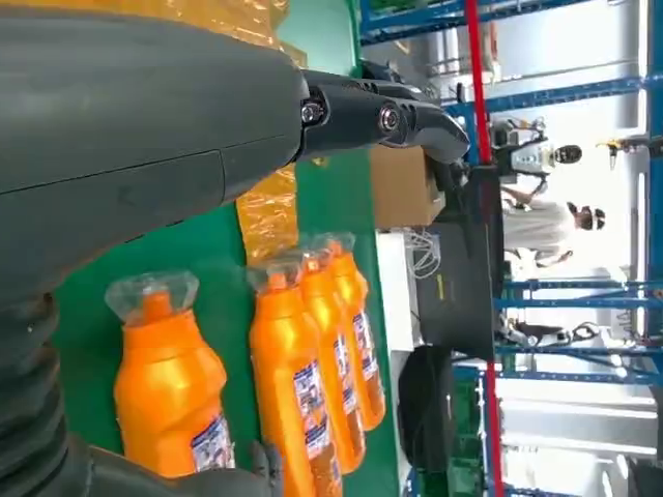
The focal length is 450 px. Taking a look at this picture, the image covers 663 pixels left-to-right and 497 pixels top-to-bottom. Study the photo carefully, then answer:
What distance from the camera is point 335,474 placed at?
462 mm

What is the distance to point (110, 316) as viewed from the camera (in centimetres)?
32.1

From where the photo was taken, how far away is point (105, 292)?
31.8 cm

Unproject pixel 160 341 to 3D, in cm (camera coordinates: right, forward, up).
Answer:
(-10.8, 28.6, -5.9)

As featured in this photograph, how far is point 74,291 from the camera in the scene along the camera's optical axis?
297 millimetres

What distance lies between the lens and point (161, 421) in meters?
0.276

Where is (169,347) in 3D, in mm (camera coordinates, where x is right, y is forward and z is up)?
(-103, 288, -63)

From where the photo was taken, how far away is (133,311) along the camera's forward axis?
0.286m

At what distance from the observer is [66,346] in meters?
0.292

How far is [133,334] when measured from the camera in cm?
28.6

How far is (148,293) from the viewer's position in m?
0.286

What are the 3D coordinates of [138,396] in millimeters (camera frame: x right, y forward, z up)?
(-118, 277, -90)
